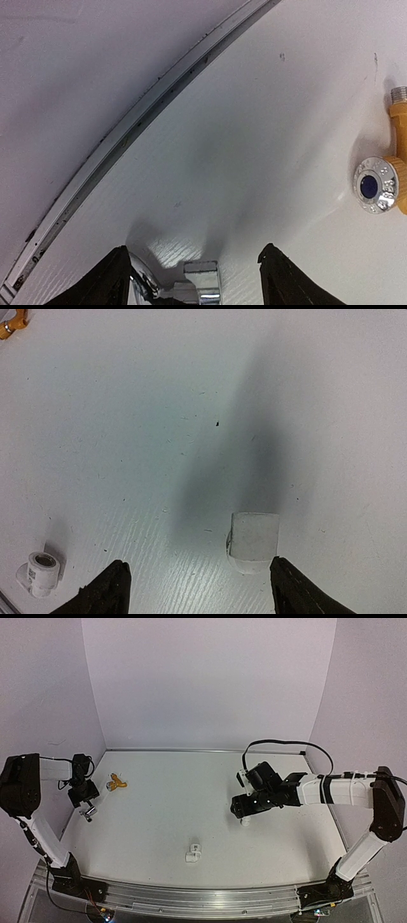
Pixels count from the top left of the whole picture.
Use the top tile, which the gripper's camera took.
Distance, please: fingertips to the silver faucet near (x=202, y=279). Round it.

5 centimeters

